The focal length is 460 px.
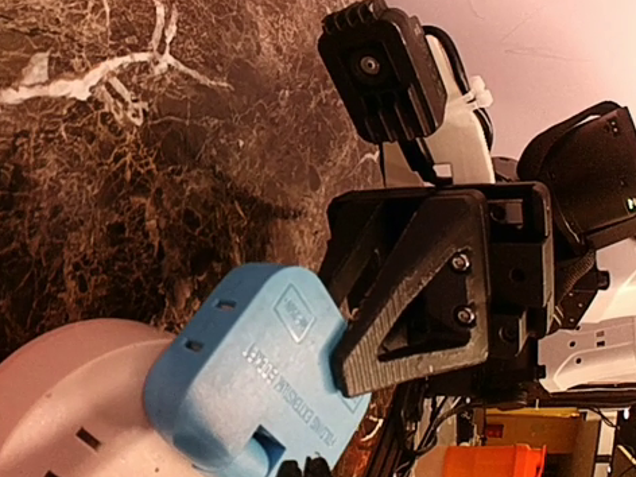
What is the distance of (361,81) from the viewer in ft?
0.54

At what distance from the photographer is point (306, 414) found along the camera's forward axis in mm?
118

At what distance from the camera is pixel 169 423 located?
94 mm

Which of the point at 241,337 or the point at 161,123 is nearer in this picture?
the point at 241,337

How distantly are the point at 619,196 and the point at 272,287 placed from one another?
0.18 metres

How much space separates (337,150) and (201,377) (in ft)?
0.81

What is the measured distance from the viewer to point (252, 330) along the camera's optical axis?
10.6 cm

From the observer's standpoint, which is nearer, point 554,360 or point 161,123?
point 161,123

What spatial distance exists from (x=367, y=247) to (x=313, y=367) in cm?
6.1

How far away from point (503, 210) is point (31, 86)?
17.0 centimetres

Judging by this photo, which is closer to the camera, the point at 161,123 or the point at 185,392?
the point at 185,392

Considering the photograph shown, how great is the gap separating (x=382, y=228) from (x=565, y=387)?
33.9cm

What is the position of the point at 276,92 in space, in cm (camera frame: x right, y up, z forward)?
(-2.2, 8.0, 24.4)

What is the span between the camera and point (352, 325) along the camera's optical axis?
13.6cm

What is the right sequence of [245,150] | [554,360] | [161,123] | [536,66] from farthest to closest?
[536,66] > [554,360] > [245,150] > [161,123]

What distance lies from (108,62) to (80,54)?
0.01 m

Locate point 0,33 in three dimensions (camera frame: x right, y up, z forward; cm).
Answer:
(-8.9, 5.8, 9.9)

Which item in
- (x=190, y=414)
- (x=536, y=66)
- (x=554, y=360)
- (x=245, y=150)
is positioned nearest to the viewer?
(x=190, y=414)

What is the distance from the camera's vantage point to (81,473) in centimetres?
8.5

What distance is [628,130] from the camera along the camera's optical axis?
0.19 metres

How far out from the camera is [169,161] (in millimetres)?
167

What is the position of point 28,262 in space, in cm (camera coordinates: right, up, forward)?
(-8.0, -0.7, 11.1)

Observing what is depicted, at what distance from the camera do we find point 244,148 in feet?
0.70
